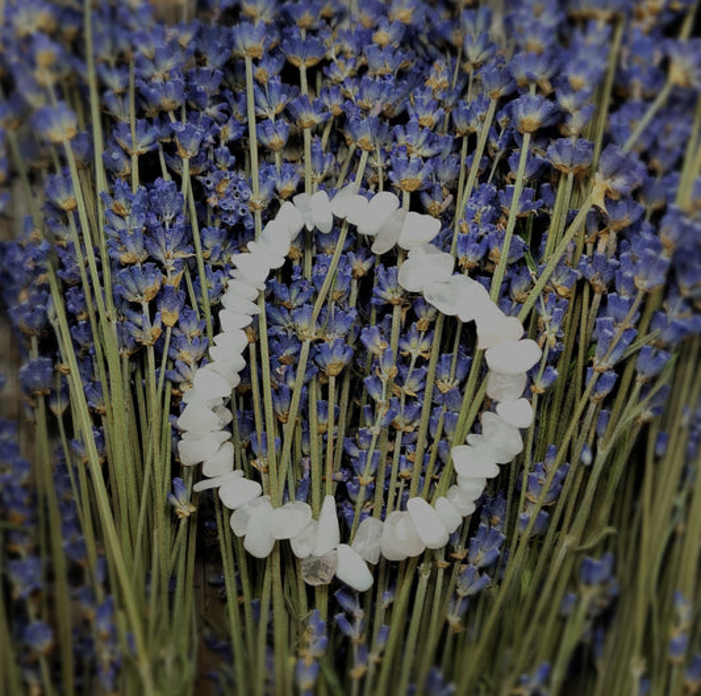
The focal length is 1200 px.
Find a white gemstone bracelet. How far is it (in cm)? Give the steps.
Position in the image: (410, 279)
Endpoints: (312, 583), (395, 196)
Apparent span = sqrt((395 - 312)^2 + (583 - 196)^2) = 396 px
Actual span: about 7.3 cm
Depth = focal length * actual span / apparent span = 1200 * 7.3 / 396 = 22.1 cm
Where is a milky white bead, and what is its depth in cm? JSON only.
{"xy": [513, 357], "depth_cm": 21.4}
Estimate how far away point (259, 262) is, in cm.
22.0
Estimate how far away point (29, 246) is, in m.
0.216
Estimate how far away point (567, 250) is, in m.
0.220
